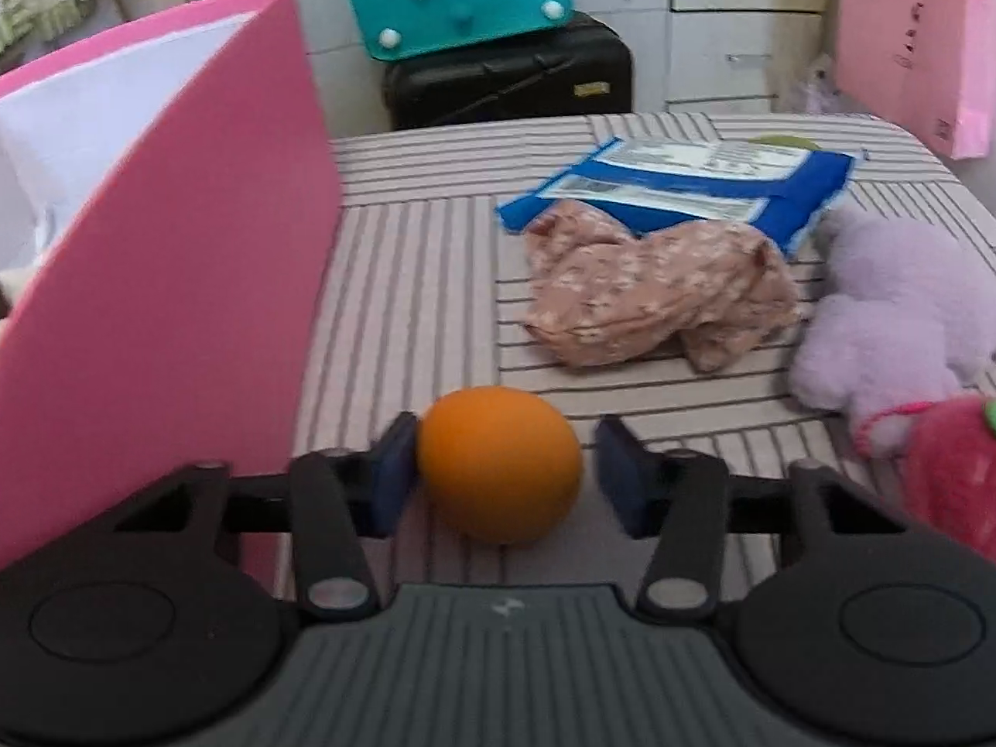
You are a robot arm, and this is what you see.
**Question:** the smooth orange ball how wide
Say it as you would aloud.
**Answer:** Four centimetres

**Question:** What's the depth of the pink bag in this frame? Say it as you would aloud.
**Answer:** Sixty-one centimetres

